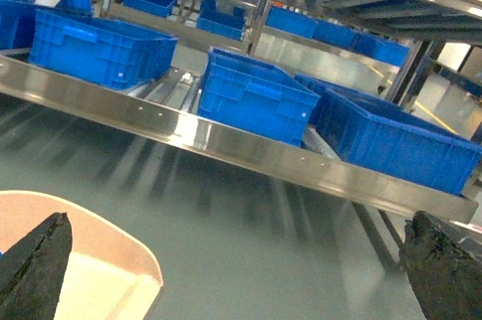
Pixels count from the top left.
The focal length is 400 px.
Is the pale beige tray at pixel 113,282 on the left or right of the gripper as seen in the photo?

Left

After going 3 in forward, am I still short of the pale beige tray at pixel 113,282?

Yes

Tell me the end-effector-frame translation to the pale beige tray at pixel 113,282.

Left by 2.5 in, down by 7.2 in, forward by 4.6 in

